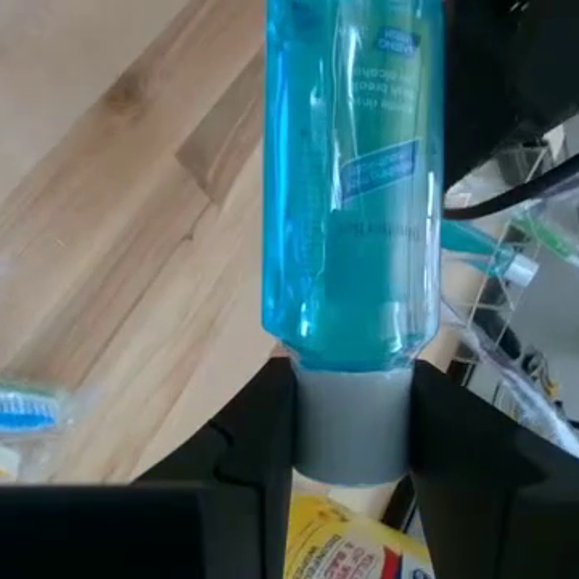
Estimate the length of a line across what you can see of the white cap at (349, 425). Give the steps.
Physical size ≈ 2.0 cm
Opposite edges: (347, 485), (352, 374)
Apparent size = √((352 − 347)² + (485 − 374)²) = 111 px
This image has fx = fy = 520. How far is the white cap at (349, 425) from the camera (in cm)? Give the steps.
Distance = focal length × physical size / apparent size = 520 × 2.0 / 111 = 9.4 cm
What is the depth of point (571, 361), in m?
4.207
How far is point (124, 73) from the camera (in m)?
0.239
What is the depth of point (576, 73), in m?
0.107
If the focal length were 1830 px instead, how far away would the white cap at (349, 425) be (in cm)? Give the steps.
Distance = focal length × physical size / apparent size = 1830 × 2.0 / 111 = 33.0 cm
